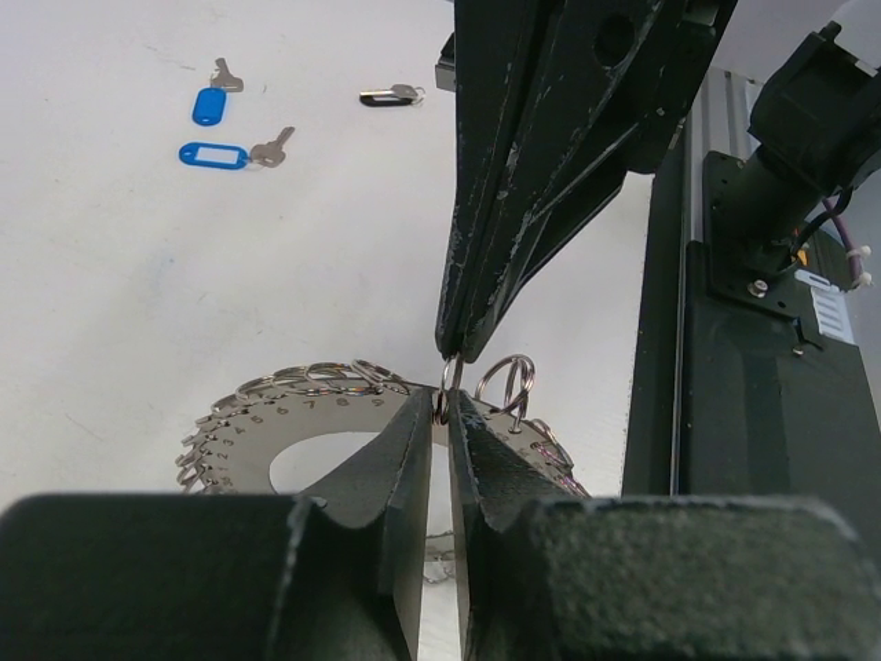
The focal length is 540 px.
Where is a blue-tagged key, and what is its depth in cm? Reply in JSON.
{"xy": [225, 157], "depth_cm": 39.4}
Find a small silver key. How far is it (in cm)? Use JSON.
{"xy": [267, 154], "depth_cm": 40.7}
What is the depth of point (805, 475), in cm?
31.9
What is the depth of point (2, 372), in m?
0.272
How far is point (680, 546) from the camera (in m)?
0.032
